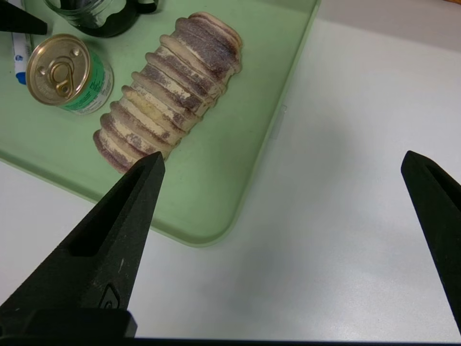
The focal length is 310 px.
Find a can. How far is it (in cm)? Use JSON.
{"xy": [70, 76], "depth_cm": 27.4}
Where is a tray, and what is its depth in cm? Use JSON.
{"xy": [29, 133], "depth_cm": 31.4}
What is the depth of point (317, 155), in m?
0.261
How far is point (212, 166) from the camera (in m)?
0.275
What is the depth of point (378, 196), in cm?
24.8
